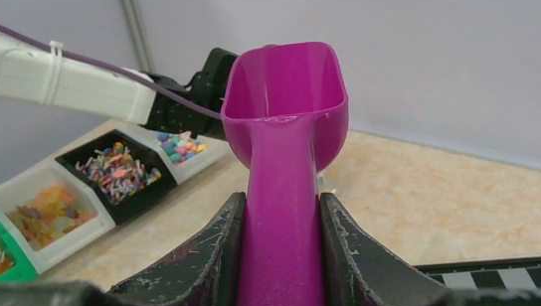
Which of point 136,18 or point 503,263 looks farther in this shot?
point 136,18

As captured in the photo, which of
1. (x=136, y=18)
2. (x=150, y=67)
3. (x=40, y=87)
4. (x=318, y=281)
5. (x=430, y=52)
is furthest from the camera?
(x=150, y=67)

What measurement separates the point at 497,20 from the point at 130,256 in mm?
676

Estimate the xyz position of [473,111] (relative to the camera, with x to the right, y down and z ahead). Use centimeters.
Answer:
(36.8, -7.4, 75.0)

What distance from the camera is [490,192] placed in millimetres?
683

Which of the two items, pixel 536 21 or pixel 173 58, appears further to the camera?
pixel 173 58

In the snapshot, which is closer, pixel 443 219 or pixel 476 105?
pixel 443 219

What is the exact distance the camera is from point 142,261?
65.0 centimetres

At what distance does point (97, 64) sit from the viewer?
0.487 meters

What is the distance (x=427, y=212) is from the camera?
664 mm

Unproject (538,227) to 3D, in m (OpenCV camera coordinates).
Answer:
(0.397, 0.110, 0.611)

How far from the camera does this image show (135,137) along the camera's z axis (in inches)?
31.34

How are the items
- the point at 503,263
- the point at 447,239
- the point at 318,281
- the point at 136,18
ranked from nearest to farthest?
the point at 318,281 → the point at 503,263 → the point at 447,239 → the point at 136,18

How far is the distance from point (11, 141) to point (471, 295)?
104.1 cm

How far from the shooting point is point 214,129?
58.2cm

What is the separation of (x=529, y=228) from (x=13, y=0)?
100.2cm

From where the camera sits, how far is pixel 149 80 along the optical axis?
0.507 metres

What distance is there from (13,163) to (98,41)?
13.08 inches

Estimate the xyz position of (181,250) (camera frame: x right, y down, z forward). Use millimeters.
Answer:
(-19, 21, 95)

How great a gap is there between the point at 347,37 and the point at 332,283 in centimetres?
75.8

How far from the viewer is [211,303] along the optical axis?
7.8 centimetres

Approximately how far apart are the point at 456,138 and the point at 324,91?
65.2 centimetres

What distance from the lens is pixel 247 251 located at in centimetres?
11.5
